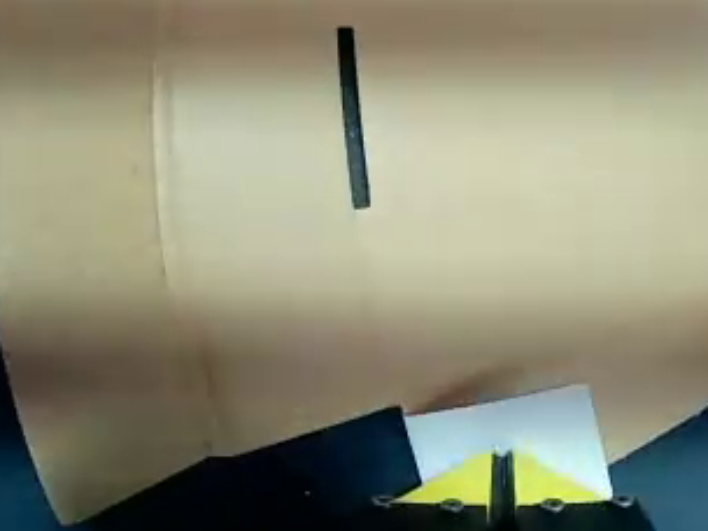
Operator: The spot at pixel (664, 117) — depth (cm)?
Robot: 14.1cm
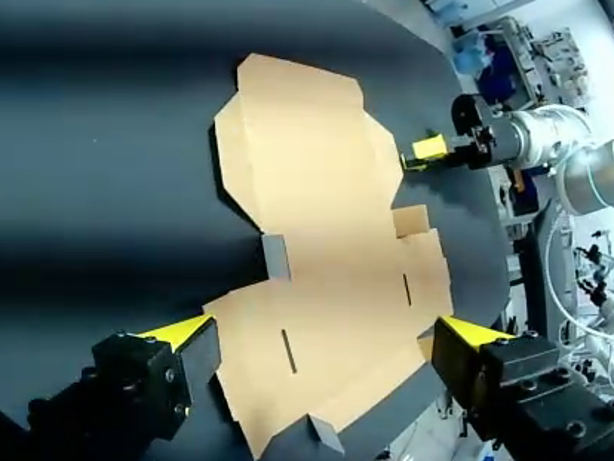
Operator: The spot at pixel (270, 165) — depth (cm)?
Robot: 28.0cm
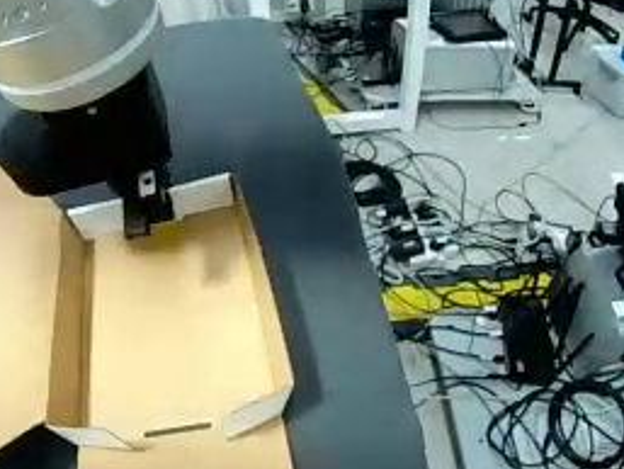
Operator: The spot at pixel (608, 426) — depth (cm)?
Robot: 96.2cm
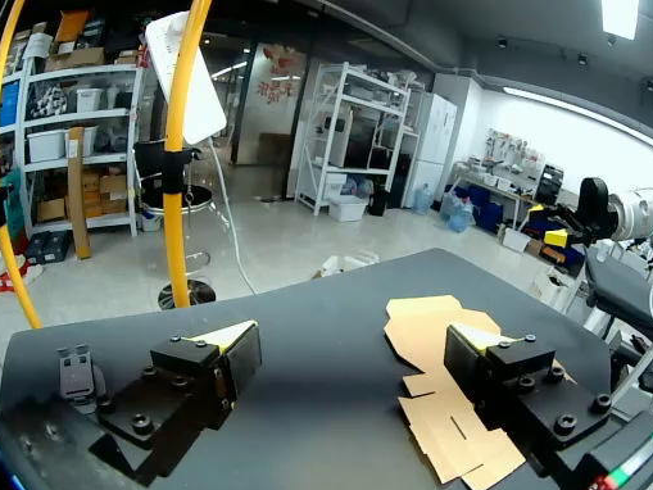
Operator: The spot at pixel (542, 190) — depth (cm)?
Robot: 314.7cm
